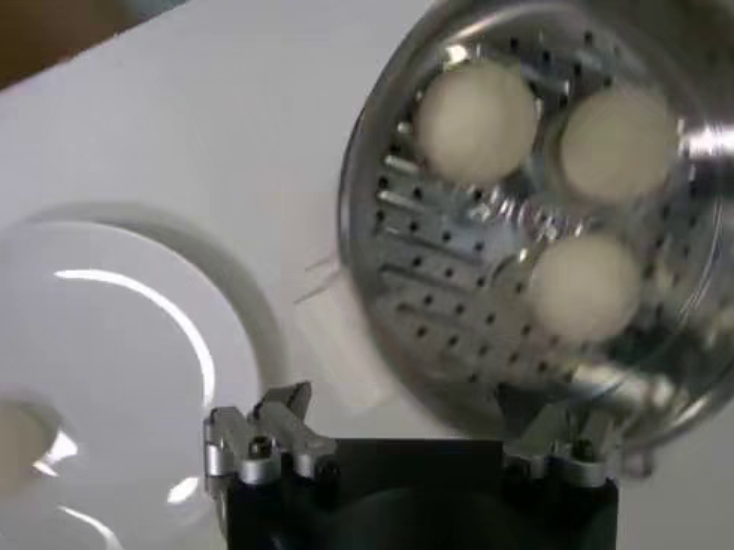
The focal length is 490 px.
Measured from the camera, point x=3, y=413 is 0.47 m away.
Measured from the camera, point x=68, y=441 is 0.48 m away.
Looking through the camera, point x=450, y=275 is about 0.35 m away.
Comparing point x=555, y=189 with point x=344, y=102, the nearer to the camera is point x=555, y=189.
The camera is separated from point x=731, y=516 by 0.51 m.
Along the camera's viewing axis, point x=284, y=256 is 0.48 m out.
